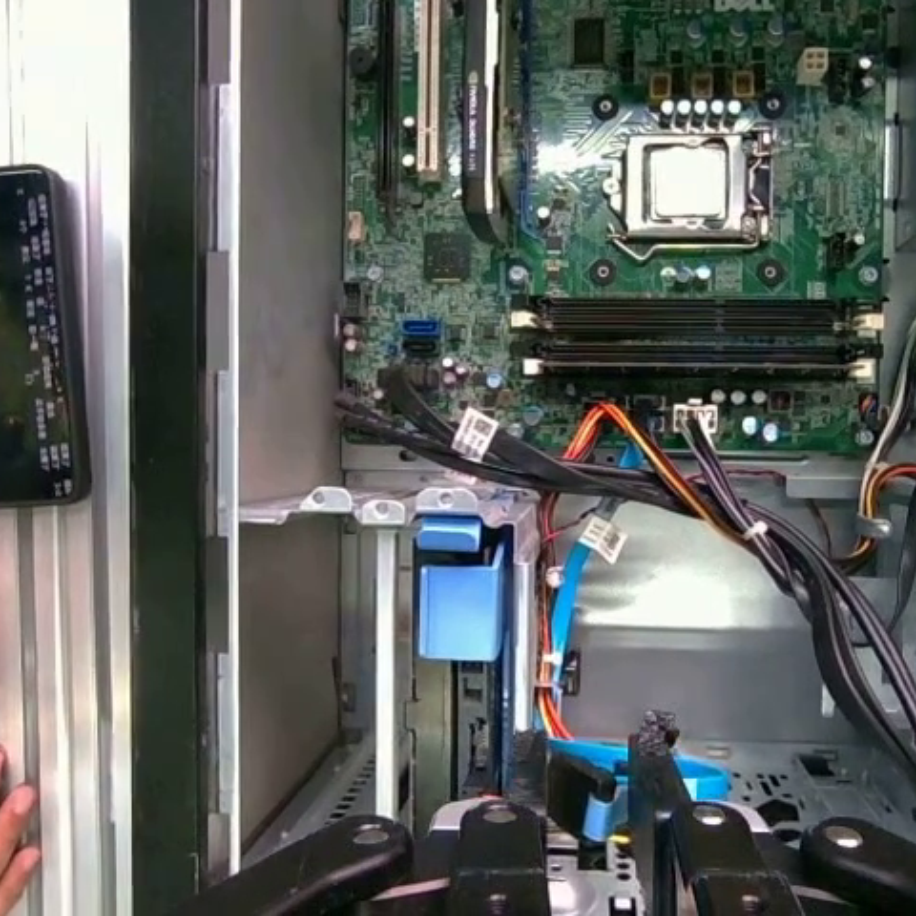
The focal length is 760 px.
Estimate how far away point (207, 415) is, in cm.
19.8
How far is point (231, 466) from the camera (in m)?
0.20
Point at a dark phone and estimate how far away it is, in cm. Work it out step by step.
Position in the image: (12, 447)
Edges: (11, 166), (11, 506)
Span in pixels = 506 − 166 = 340 px
True span ≈ 16.6 cm
Depth = focal length × true span ÷ span in pixels = 760 × 16.6 ÷ 340 = 37.1 cm
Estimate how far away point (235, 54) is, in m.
0.20
